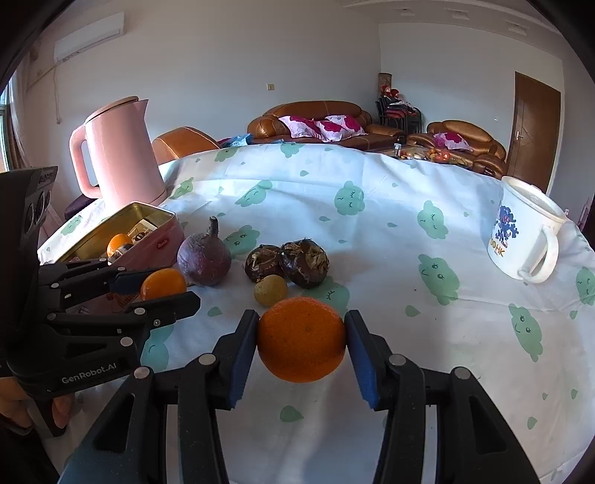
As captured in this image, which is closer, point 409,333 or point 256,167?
point 409,333

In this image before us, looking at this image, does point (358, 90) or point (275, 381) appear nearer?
point (275, 381)

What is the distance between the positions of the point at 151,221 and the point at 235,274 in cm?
19.4

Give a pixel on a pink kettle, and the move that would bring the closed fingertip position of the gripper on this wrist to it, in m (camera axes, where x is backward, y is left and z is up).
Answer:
[119, 152], offset (-0.140, 0.314, 0.215)

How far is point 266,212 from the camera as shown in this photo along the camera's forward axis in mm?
304

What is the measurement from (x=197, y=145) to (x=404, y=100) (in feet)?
12.853

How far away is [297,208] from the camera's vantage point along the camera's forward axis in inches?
11.74

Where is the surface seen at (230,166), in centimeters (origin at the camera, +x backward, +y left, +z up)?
(-38.1, 12.9, 16.4)

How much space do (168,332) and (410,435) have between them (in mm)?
184

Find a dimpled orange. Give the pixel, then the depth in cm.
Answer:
[302, 339], 10.0 cm

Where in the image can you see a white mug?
[524,238]

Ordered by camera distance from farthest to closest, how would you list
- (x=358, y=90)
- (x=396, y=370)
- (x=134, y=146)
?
(x=358, y=90) → (x=134, y=146) → (x=396, y=370)

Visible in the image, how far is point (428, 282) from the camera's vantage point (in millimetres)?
188

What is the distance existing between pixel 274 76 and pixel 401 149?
1.864m

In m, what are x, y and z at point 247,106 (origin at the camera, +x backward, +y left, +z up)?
(-2.248, 0.636, 1.784)

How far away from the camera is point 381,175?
1.000 feet

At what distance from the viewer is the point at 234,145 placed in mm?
1268

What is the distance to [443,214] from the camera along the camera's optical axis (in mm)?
269

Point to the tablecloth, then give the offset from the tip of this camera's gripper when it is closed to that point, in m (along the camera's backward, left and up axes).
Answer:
[372, 231], offset (-0.127, -0.082, 0.066)

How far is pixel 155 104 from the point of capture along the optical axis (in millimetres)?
1591

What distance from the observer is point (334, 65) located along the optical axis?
8.435 feet
